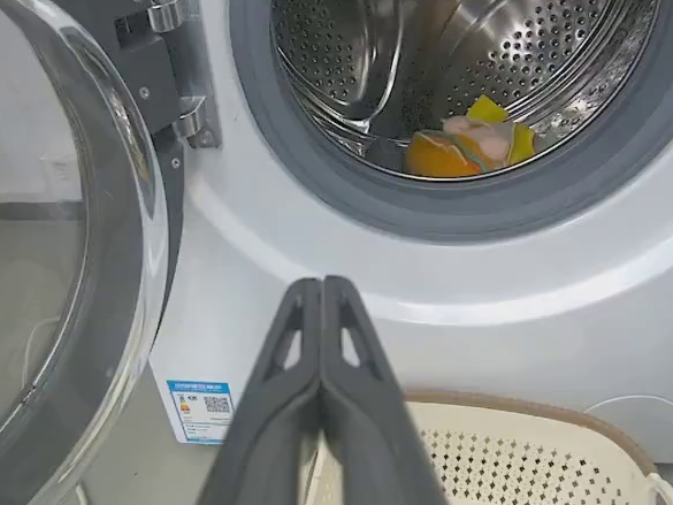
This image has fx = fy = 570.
Of the two, pixel <499, 234> and pixel <228, 392>, the farther is pixel <228, 392>.
From the lens, pixel <593, 433> is about 517 millimetres away.
Seen from the camera, pixel <581, 23> lies further off than pixel <538, 480> by about 117 millimetres.
Pixel <576, 35> sits 694 millimetres from the camera.
Pixel <499, 234> and pixel <576, 35> sit about 370 millimetres from each other.
Looking through the camera, pixel <182, 296> is about 519 millimetres away.
A string stretched from pixel <538, 480> to pixel <581, 23> would measure 536 millimetres.
